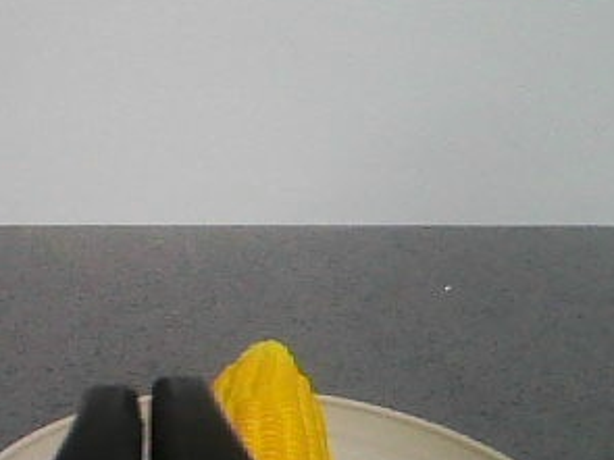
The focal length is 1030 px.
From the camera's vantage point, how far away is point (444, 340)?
515mm

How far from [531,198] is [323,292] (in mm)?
218

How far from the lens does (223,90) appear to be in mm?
660

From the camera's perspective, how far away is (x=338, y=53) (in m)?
0.664

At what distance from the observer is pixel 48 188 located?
25.89 inches

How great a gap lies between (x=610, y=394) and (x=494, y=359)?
51mm

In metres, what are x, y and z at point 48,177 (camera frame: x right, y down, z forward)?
(-0.167, -0.033, 0.656)

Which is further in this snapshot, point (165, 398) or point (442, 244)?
point (442, 244)

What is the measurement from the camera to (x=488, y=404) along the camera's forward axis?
454mm

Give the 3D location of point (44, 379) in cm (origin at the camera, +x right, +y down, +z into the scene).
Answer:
(-11.4, 6.6, 44.3)

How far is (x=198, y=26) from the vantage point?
643mm

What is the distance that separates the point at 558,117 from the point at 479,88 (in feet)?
0.184

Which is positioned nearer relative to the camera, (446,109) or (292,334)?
(292,334)

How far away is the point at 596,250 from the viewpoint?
0.625 m

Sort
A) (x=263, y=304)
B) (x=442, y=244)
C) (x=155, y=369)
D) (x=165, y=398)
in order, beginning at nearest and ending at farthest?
(x=165, y=398)
(x=155, y=369)
(x=263, y=304)
(x=442, y=244)

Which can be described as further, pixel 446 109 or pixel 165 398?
pixel 446 109

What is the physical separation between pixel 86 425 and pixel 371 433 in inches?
11.46

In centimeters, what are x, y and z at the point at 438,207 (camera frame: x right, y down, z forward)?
(8.5, -1.5, 70.7)

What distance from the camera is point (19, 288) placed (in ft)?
1.735

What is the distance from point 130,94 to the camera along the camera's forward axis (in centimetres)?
65.0

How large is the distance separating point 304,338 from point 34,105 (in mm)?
255

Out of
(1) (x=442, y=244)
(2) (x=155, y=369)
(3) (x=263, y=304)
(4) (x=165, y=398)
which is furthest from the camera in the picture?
(1) (x=442, y=244)

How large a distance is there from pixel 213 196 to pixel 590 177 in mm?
249
